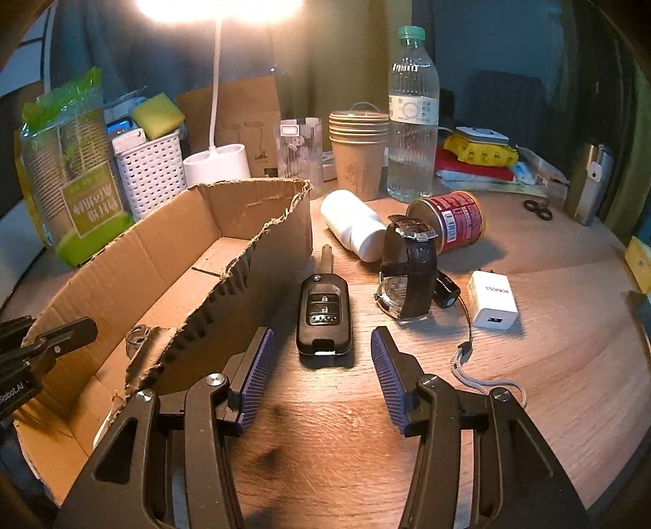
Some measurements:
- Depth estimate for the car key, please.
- 16.0 centimetres
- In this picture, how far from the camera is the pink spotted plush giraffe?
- I can't find the pink spotted plush giraffe in this picture.
